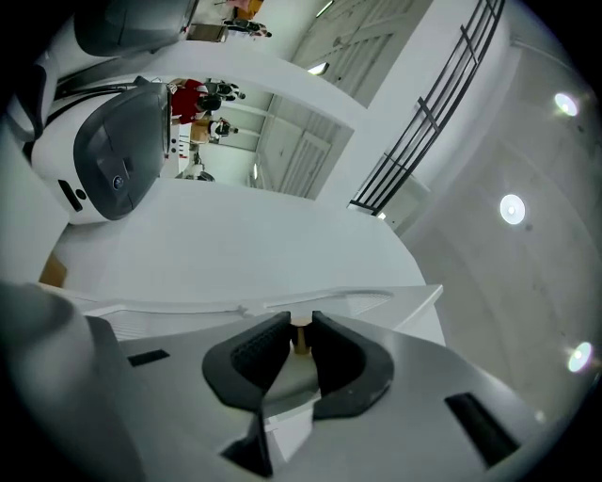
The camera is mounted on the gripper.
Straight-line distance, the small brass knob seen at (301, 339) to the surface at (219, 127): 5.3 m.
In terms of distance to the camera, between the small brass knob seen at (301, 339) and the surface at (279, 283) the larger belongs to the surface at (279, 283).
The distance from the camera to the surface at (269, 163) is 3.7 m.
The estimated depth of the surface at (235, 169) from the camera is 5.2 m.
Seen from the camera, the surface at (340, 120) lies at a depth of 0.9 m.
The distance between the camera and the surface at (251, 195) comes out to 1.0 m.
